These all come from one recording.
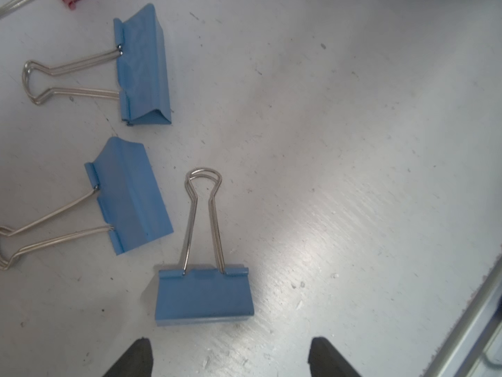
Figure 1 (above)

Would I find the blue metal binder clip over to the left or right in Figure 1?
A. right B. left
B
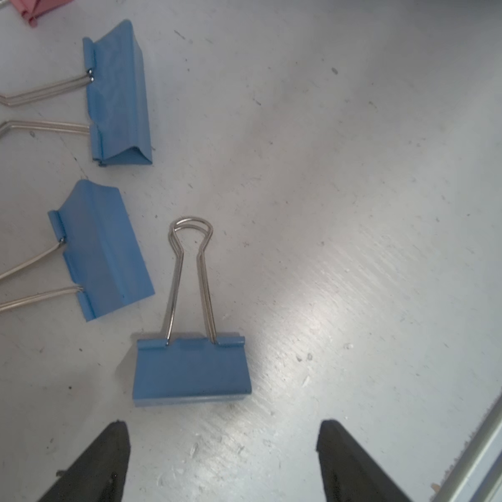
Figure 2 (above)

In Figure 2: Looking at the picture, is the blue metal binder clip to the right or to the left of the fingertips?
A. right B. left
B
